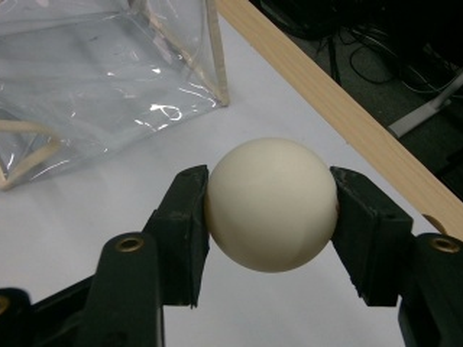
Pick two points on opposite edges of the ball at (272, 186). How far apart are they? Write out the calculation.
Physical span ≈ 3.7 cm
Opposite edges: (272, 139), (272, 271)
Apparent span = 271 - 139 = 132 px
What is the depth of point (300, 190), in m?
0.08
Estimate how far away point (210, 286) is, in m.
0.27
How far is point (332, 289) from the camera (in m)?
0.29
